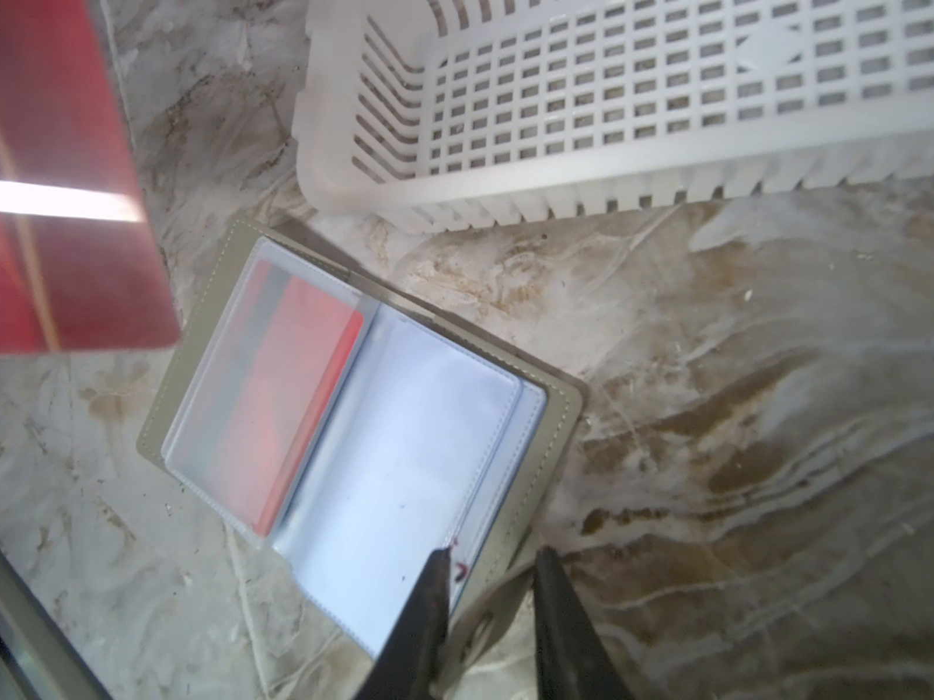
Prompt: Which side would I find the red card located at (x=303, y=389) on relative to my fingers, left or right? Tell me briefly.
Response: Left, that's it.

